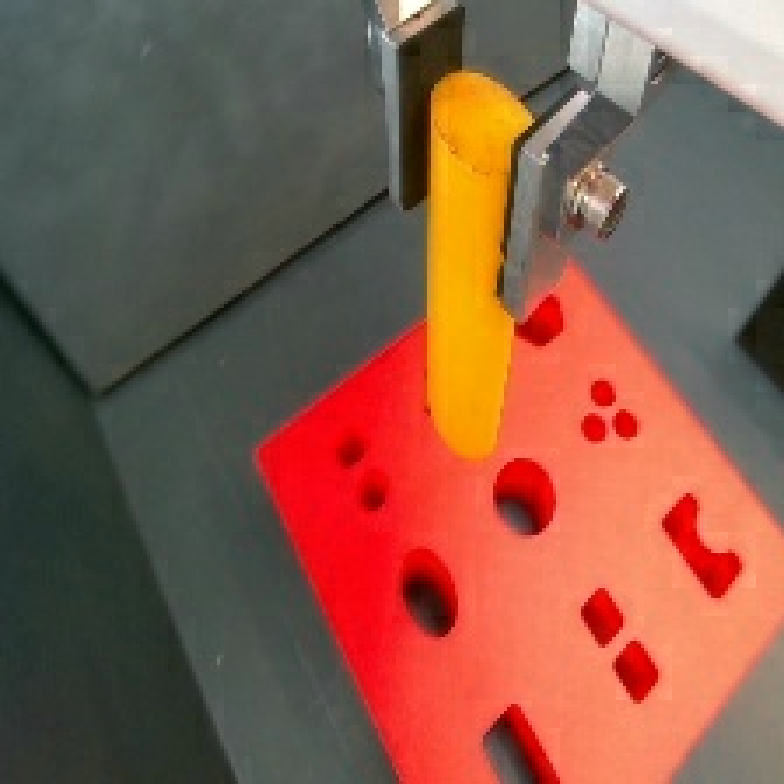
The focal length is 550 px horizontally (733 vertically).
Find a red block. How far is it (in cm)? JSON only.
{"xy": [582, 600], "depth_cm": 29.2}
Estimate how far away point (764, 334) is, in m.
0.402
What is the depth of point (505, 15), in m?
0.482
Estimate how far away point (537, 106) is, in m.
0.519
